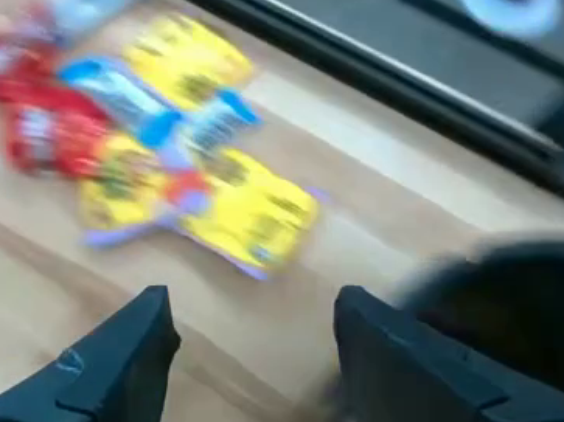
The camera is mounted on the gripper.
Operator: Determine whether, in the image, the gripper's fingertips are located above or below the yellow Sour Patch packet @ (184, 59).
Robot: below
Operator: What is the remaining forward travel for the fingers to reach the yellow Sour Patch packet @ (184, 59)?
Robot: 29.4 centimetres
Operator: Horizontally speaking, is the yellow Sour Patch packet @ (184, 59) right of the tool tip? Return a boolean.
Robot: false
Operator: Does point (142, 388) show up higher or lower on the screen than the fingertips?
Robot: lower
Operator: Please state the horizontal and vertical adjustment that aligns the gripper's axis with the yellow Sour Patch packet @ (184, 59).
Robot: left by 3.4 centimetres and up by 3.9 centimetres
